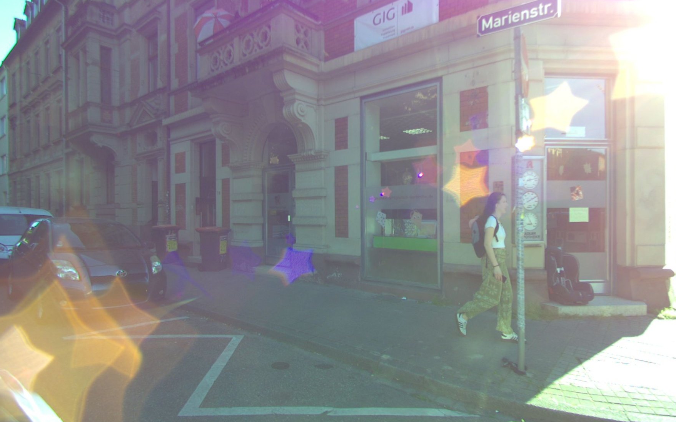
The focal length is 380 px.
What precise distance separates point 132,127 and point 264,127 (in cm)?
709

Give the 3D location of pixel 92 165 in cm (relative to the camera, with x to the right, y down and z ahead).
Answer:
(-1054, -190, 1640)

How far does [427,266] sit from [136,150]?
11.5 m

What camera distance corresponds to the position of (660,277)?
537cm

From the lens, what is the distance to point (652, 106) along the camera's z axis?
550cm

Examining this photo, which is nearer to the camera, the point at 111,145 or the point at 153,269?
the point at 153,269

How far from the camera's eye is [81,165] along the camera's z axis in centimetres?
1805

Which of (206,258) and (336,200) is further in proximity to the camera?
(206,258)

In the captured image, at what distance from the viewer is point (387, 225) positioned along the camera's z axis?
6883mm

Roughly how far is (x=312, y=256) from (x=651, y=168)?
5609 mm

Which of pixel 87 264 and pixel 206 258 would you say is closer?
pixel 87 264

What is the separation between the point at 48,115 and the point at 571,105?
2546 cm

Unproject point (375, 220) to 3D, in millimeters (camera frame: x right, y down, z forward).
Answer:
(715, 163, 7270)

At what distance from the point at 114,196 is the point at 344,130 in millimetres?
12073

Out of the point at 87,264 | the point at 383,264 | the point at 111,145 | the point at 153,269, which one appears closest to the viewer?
the point at 87,264

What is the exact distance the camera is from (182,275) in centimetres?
908

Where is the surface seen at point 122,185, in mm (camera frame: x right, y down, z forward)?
(-7978, -916, 14176)

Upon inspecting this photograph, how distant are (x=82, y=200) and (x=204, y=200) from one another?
9.76 m

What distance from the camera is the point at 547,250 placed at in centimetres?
538

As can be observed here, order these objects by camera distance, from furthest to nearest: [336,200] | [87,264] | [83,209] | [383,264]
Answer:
1. [83,209]
2. [336,200]
3. [383,264]
4. [87,264]

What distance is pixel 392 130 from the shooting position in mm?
9461

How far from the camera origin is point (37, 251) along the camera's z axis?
5780 millimetres

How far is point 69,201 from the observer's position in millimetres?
18636
